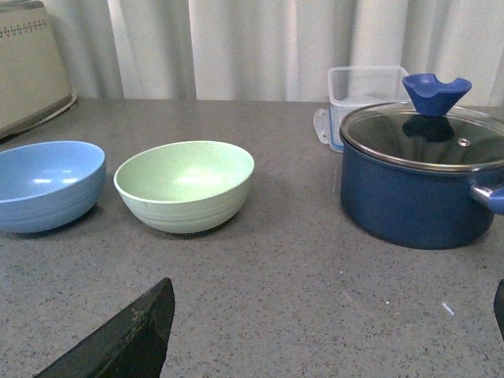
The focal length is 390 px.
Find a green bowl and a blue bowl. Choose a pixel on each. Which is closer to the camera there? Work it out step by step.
Green bowl: pixel (187, 186), depth ~ 43.8 cm
Blue bowl: pixel (52, 196), depth ~ 34.7 cm
Depths: 34.7 < 43.8
Answer: blue bowl
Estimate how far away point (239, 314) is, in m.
0.29
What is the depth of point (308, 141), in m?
0.60
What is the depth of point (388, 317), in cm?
29.3
